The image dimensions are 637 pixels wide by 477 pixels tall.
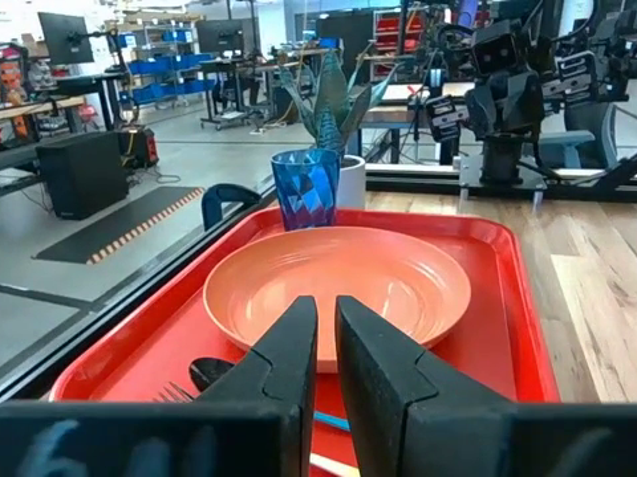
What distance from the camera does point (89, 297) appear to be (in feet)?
7.439

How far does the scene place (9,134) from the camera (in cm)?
345.8

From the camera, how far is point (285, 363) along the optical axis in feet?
0.225

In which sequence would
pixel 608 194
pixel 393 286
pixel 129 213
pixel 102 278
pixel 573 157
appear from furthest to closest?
pixel 129 213, pixel 102 278, pixel 573 157, pixel 608 194, pixel 393 286

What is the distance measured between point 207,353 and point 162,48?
5288 mm

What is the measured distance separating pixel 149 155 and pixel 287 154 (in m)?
4.323

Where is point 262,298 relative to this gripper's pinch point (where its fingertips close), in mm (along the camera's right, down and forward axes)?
(-61, 42, 327)

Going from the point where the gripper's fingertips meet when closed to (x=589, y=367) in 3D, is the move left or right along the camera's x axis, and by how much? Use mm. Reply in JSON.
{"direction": "right", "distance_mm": 207}

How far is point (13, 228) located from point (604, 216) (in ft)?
12.894

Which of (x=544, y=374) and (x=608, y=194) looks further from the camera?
(x=608, y=194)

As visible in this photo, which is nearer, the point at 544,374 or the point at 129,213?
the point at 544,374

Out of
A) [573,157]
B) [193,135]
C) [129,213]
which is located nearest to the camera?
[573,157]

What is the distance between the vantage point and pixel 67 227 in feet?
10.668

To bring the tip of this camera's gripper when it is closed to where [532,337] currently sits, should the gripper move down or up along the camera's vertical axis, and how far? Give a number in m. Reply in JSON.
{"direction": "down", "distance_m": 0.058}

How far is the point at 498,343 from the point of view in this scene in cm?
37.0

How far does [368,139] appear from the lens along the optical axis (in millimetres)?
2432

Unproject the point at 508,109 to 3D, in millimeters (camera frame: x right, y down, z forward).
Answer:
(213, -145, 497)

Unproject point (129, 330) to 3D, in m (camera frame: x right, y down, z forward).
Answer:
(-0.173, 0.084, 0.381)

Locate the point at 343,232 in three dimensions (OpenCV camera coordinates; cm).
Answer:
(2.8, -0.7, 52.0)

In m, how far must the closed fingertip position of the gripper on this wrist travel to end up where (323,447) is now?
0.206

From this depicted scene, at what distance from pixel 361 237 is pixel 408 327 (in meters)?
0.153

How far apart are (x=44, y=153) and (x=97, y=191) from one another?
0.487 metres

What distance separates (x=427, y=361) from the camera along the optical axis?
0.236 ft

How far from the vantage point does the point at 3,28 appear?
3.524m

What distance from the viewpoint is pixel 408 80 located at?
6.632 feet

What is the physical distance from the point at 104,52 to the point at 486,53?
4.945 m

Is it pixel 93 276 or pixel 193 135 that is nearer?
pixel 93 276
